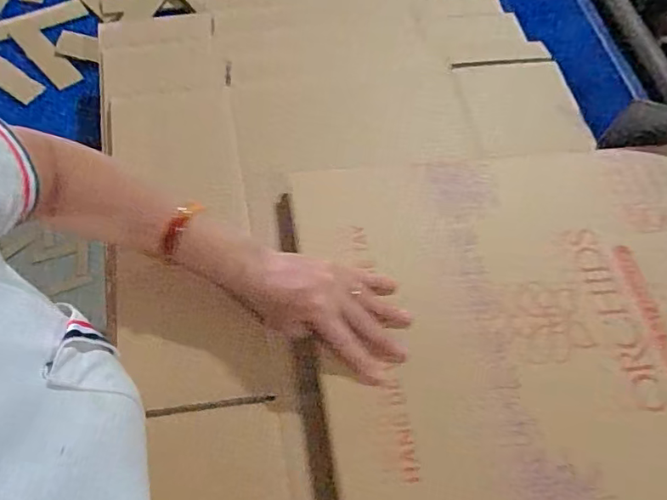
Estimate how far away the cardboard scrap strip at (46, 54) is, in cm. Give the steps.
Endpoints: (16, 26), (72, 86)
True size: about 11.8 cm
Apparent size = sqrt((72 - 16)^2 + (86 - 26)^2) = 82 px
Focal length: about 520 px
Distance from the camera = focal length * true size / apparent size = 520 * 11.8 / 82 = 74.8 cm
